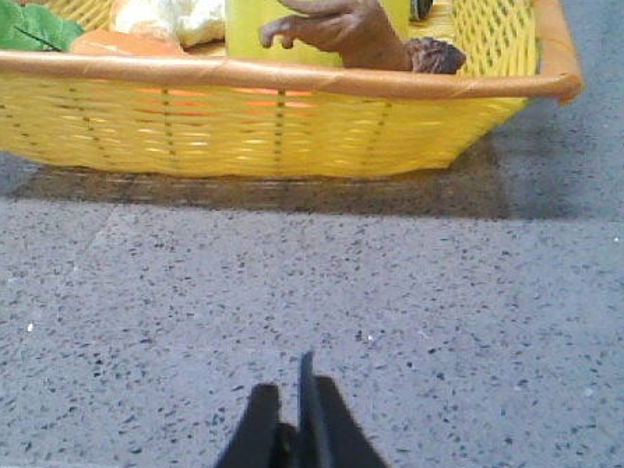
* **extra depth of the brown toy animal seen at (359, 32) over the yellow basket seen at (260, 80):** 6.0 cm
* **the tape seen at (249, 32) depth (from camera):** 36.7 cm
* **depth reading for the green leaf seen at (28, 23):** 36.9 cm
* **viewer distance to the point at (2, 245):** 27.8 cm
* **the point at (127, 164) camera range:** 31.3 cm
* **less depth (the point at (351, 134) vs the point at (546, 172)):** The point at (351, 134)
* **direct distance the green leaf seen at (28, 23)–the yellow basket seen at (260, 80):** 18.4 cm
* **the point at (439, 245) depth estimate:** 27.3 cm
